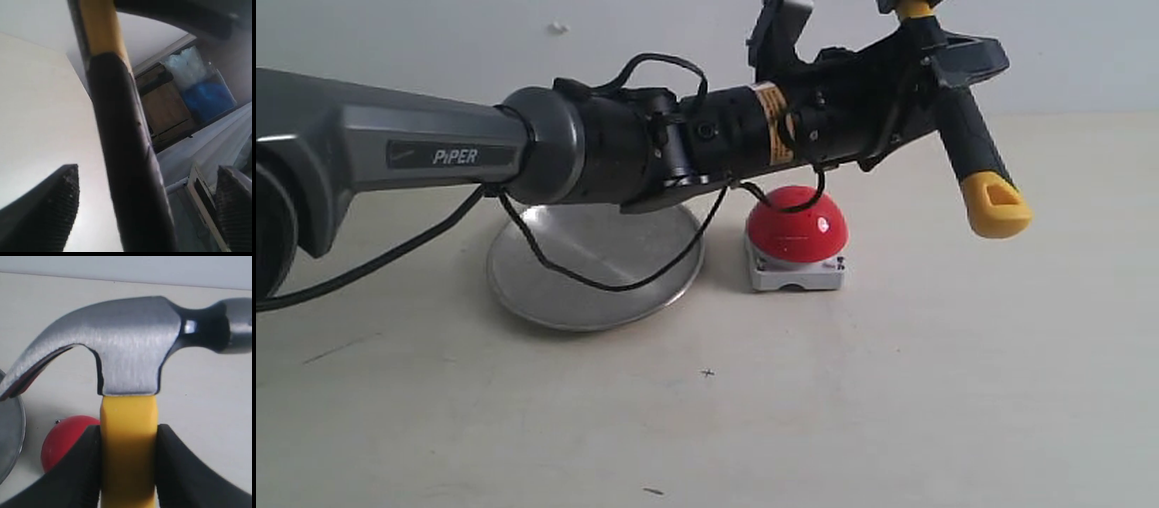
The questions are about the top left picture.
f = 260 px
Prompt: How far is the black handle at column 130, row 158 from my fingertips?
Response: around 3.6 cm

